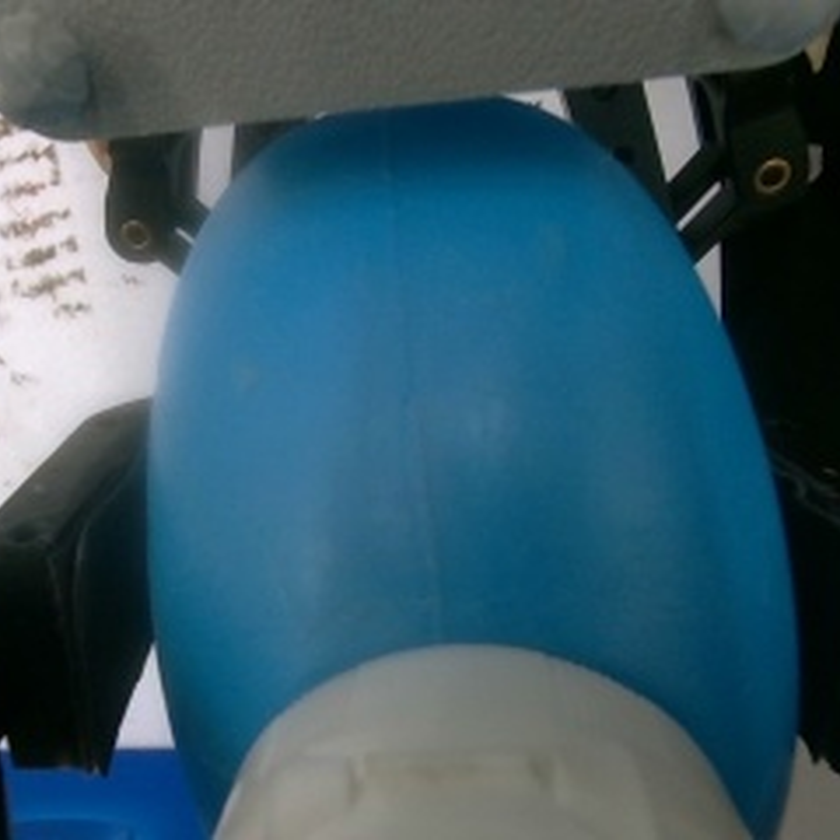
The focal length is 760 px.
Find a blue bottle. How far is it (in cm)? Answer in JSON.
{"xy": [456, 456], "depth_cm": 6.2}
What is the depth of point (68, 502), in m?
0.076
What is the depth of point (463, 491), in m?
0.061
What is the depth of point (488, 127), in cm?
7.3
